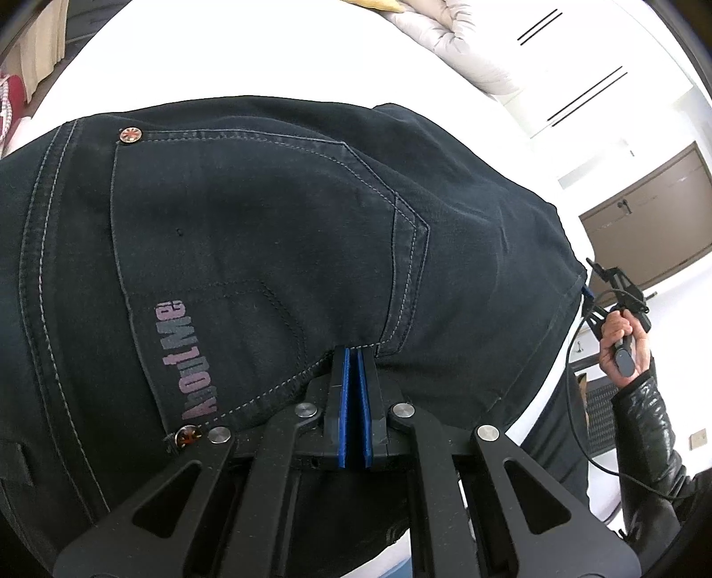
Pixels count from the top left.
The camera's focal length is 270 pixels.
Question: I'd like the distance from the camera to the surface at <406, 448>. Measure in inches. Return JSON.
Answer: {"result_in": 2.7}

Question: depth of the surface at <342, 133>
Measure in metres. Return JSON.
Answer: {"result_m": 0.172}

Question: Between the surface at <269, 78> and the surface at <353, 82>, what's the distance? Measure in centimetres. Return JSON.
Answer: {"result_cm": 12.9}

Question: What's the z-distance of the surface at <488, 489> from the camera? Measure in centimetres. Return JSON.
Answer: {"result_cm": 4.9}

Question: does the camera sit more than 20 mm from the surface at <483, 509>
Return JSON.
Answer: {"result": true}

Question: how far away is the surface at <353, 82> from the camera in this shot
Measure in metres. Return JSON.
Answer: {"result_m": 0.287}

